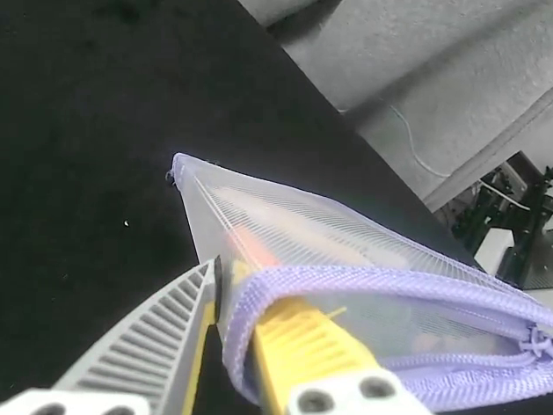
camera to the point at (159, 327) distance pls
The depth is 9.5 cm.
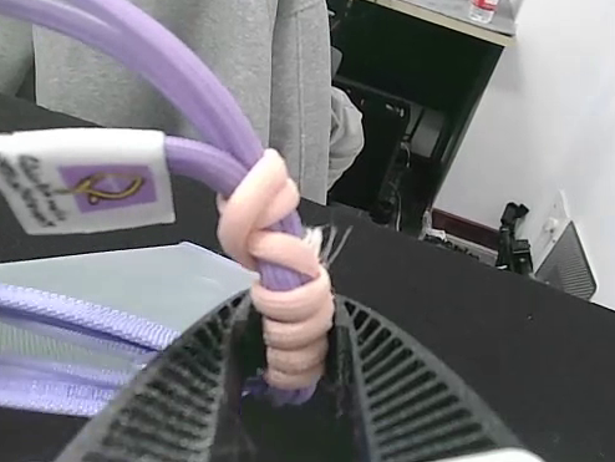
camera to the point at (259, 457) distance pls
The depth is 27.6 cm.
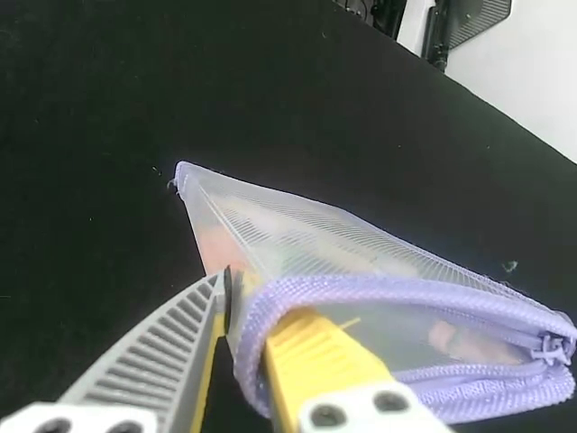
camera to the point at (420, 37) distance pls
The depth is 120.7 cm.
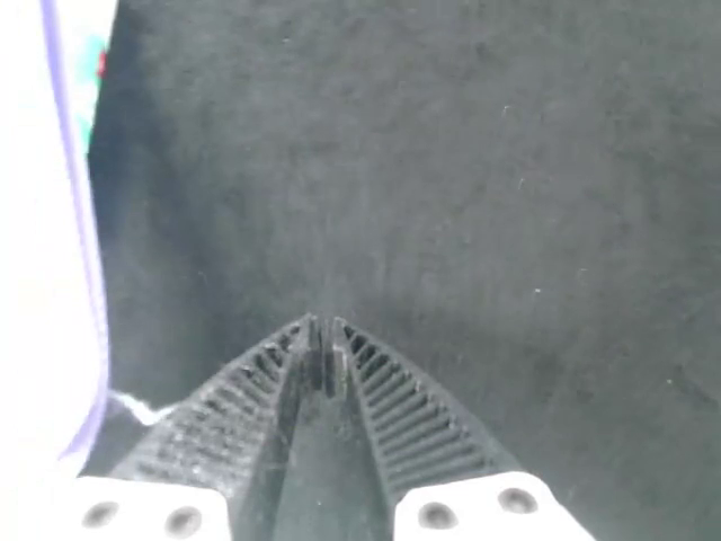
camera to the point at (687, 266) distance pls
The depth is 14.1 cm.
